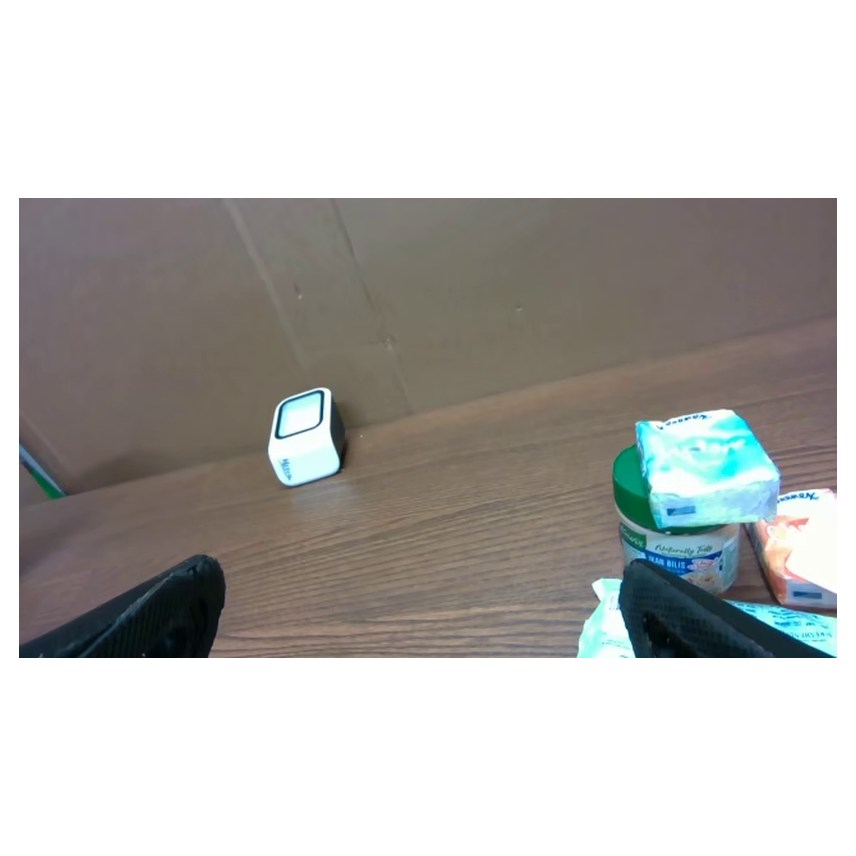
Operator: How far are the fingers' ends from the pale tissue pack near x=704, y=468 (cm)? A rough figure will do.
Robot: Around 17 cm, I'd say.
